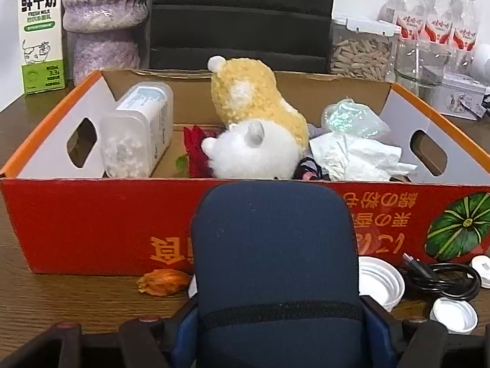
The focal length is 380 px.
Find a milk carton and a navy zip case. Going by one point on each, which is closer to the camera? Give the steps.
Milk carton: pixel (42, 24), depth ≈ 43.9 cm
Navy zip case: pixel (273, 244), depth ≈ 13.1 cm
Depths: 13.1 < 43.9
Closer: navy zip case
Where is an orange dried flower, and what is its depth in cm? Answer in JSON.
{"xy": [163, 281], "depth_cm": 20.5}
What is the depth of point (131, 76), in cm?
35.6
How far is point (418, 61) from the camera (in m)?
0.558
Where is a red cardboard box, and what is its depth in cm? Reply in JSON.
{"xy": [84, 224], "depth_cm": 18.7}
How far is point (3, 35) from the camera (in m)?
0.503
